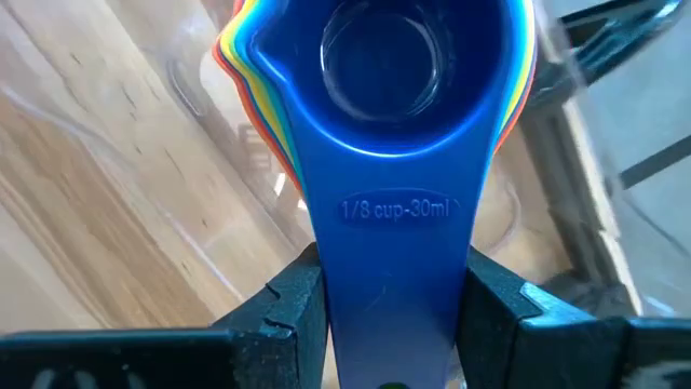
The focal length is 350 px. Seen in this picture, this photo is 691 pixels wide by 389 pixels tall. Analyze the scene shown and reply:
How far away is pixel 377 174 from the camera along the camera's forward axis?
79 mm

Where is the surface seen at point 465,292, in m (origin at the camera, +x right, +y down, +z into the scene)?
(0.026, 0.022, 0.080)

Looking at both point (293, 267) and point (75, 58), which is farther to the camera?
point (75, 58)

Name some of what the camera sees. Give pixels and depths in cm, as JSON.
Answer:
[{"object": "blue handle", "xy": [395, 271], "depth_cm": 8.6}]

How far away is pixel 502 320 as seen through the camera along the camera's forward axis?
0.06 metres

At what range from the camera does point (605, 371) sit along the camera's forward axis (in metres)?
0.04

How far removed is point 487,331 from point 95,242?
23.8cm

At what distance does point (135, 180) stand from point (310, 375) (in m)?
0.19

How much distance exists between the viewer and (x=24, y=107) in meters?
0.19

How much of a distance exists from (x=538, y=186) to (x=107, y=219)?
28.3 centimetres

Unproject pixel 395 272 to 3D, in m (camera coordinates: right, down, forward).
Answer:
(0.011, 0.019, 0.086)

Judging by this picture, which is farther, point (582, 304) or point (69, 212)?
point (582, 304)

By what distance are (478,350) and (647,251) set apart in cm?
28.2

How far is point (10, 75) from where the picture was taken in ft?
0.62

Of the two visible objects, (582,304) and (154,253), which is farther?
(582,304)

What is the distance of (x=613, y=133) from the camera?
240 mm

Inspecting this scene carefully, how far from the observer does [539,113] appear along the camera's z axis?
217 mm

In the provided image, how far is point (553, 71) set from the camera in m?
0.20
